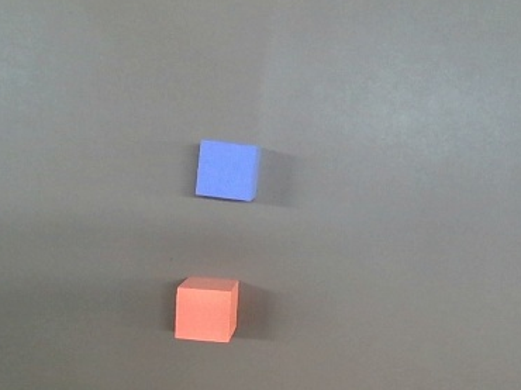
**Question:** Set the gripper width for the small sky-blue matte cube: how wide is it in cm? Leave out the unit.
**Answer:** 6.3

